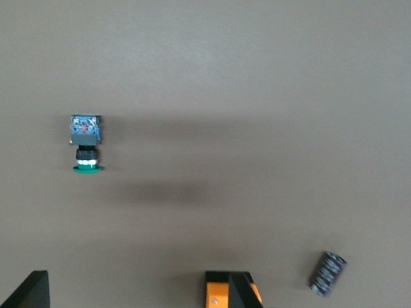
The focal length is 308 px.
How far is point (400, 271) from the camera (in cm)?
47.2
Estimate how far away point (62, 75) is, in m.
0.411
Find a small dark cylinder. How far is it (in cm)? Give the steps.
Location: (327, 272)
Edge pixels: (314, 292), (337, 254)
Span in the image = √((337 − 314)² + (292 − 254)²) = 44 px
Actual span ≈ 6.7 cm
Distance from the camera = focal length × actual span ÷ span in the image = 308 × 6.7 ÷ 44 = 46.9 cm
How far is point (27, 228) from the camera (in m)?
0.472
